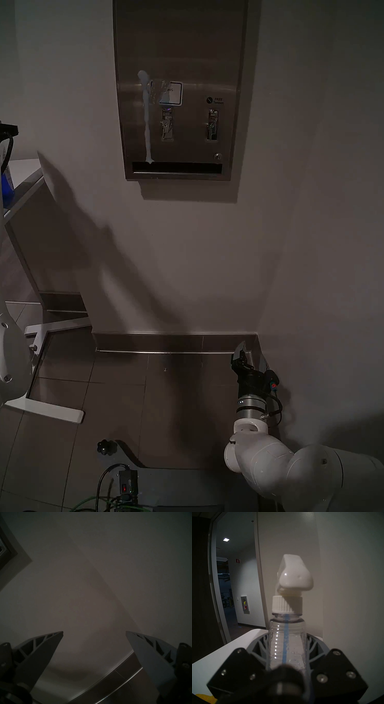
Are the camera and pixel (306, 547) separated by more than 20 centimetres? yes
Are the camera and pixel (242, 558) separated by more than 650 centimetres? no
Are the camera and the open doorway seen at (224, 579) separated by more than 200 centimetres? yes
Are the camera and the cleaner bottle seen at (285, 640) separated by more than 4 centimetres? yes
